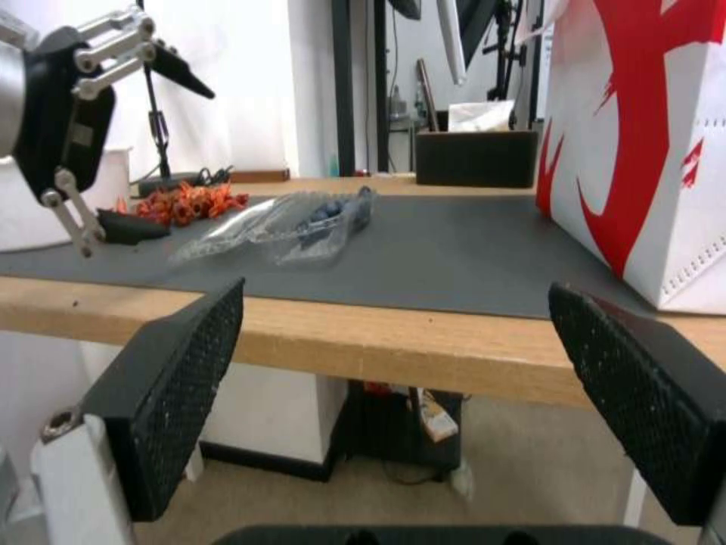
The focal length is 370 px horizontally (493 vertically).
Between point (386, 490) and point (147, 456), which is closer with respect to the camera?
point (147, 456)

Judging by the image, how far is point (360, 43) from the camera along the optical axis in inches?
46.91

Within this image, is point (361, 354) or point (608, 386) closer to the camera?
point (608, 386)

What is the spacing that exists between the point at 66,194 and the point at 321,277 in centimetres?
20.9

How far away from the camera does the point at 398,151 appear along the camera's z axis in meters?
2.035

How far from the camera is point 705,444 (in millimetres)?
66

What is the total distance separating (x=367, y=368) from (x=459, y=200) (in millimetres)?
427

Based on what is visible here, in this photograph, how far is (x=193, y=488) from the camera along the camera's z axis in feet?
3.956

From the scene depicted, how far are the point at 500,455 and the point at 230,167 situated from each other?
43.21 inches

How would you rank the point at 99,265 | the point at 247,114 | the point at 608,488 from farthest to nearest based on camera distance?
the point at 608,488, the point at 247,114, the point at 99,265

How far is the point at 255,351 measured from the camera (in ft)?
0.902

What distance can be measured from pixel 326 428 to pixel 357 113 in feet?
2.562

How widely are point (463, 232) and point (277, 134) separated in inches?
24.21

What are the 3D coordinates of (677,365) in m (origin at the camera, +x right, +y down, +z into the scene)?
(0.066, 0.014, 0.077)

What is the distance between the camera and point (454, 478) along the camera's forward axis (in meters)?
1.146

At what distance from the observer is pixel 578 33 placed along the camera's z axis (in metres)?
0.346

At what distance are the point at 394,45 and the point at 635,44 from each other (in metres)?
2.736

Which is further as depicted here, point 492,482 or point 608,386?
point 492,482

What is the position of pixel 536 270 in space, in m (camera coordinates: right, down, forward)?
(0.160, -0.003, 0.340)

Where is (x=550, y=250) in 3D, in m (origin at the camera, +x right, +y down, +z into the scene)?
(0.195, -0.019, 0.382)

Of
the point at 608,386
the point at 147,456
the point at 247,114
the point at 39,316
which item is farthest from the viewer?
the point at 247,114

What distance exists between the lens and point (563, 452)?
1.249m

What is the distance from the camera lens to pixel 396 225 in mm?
497
